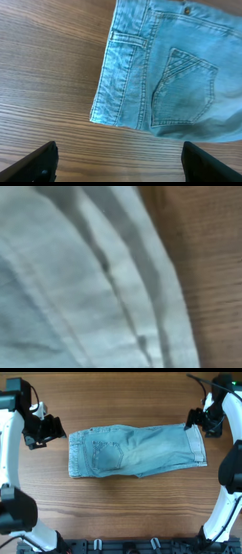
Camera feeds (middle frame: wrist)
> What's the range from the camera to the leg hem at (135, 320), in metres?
0.160
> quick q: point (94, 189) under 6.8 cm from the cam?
no
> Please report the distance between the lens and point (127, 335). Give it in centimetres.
16.3
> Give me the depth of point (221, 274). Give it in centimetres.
15.6
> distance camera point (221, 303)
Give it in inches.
6.4
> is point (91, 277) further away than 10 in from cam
no
